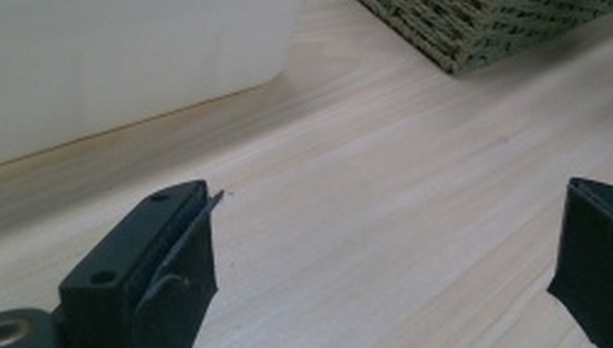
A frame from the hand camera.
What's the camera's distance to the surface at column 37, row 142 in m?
0.197
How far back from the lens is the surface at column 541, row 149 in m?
0.291
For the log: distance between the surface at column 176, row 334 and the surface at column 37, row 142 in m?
0.145
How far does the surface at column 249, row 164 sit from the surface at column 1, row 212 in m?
0.092
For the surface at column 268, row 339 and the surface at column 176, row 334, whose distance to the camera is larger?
surface at column 268, row 339
